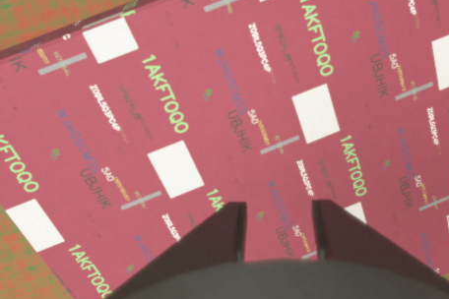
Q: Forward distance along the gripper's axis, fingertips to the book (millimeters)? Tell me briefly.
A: About 65 millimetres.
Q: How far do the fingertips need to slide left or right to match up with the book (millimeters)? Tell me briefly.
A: Roughly 10 millimetres right.
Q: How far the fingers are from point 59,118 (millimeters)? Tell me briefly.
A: About 89 millimetres straight-line.
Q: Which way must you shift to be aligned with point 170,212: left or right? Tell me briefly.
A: Hmm, left.
